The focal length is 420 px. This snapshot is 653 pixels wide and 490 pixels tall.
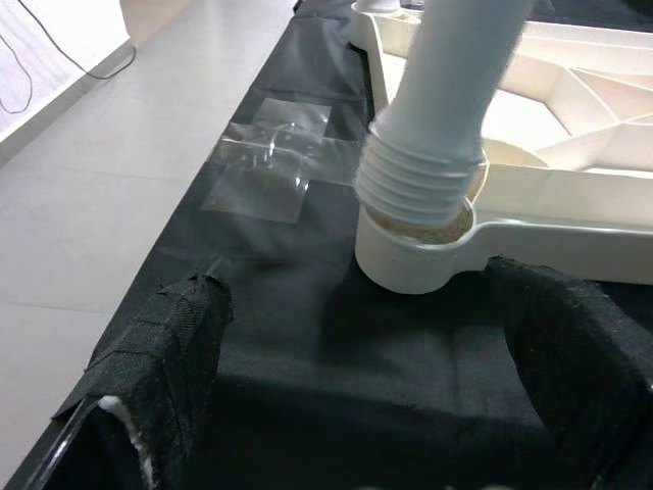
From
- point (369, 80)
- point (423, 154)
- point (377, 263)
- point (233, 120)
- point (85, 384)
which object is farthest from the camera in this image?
point (369, 80)

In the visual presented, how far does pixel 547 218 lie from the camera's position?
0.811 ft

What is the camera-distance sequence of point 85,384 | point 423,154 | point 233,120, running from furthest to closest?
1. point 233,120
2. point 423,154
3. point 85,384

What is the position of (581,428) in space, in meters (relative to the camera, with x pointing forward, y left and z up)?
(0.070, -0.043, -0.031)

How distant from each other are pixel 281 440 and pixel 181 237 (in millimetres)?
115

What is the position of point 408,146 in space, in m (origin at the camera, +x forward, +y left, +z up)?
(0.157, -0.030, 0.038)

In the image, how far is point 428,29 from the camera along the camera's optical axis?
0.14 m

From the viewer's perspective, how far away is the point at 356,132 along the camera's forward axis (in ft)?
1.02

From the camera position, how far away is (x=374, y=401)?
6.50 inches

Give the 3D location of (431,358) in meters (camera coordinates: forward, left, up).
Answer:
(0.178, -0.043, -0.048)

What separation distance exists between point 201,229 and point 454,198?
0.434ft

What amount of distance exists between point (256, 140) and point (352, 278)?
138 millimetres

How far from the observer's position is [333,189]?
0.846 feet

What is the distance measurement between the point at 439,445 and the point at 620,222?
0.18 m

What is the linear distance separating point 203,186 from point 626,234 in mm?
226

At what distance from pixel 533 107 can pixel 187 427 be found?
39.5 cm

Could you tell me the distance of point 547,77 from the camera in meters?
0.37

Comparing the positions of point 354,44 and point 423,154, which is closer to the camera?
point 423,154

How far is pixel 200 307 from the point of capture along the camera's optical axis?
8.1cm

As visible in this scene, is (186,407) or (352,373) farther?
(352,373)

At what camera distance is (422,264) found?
0.19m

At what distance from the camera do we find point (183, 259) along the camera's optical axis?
8.11 inches

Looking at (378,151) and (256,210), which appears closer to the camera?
(378,151)
